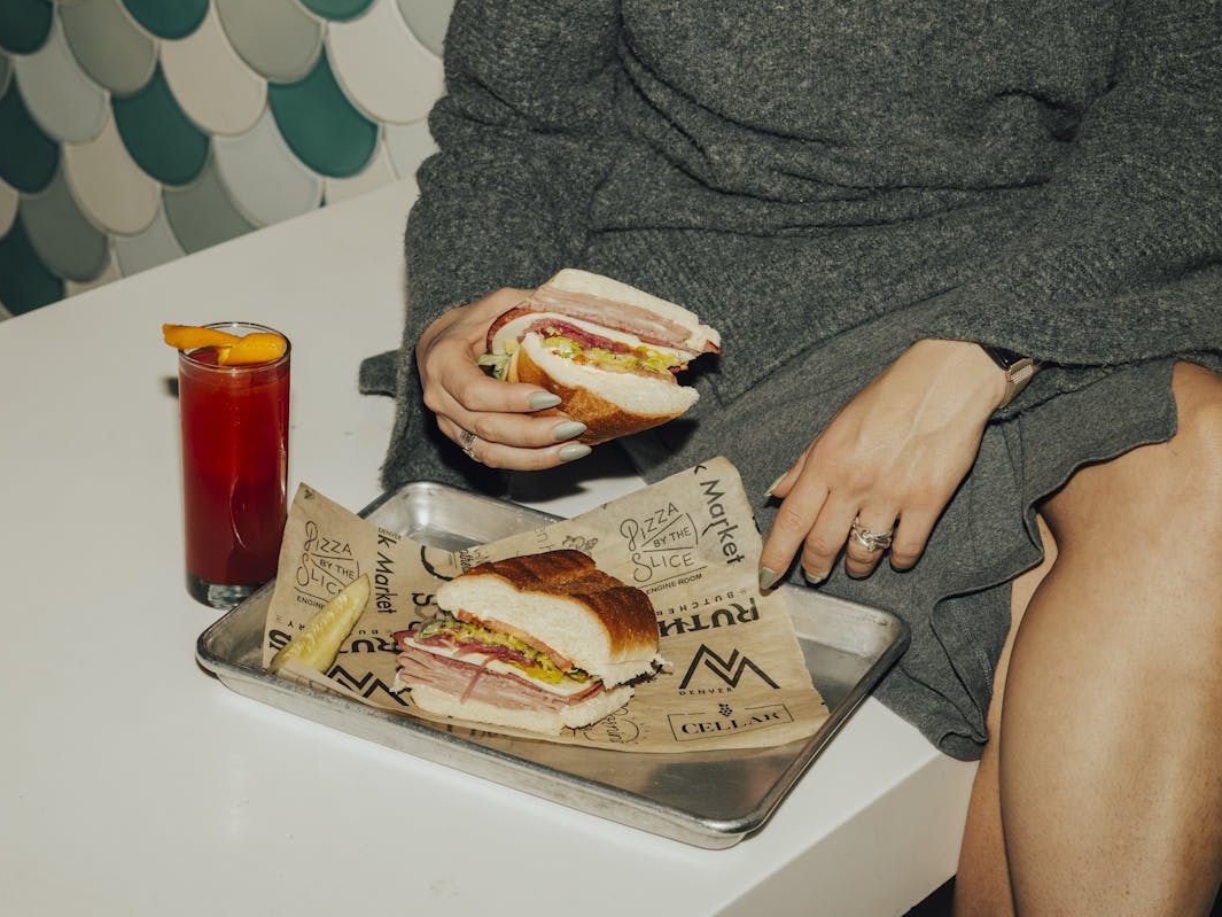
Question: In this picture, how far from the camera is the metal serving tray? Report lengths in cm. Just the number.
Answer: 96.6

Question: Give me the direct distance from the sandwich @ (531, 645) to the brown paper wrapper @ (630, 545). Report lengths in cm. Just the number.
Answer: 11.8

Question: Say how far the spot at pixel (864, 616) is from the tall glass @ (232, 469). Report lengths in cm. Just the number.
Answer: 33.2

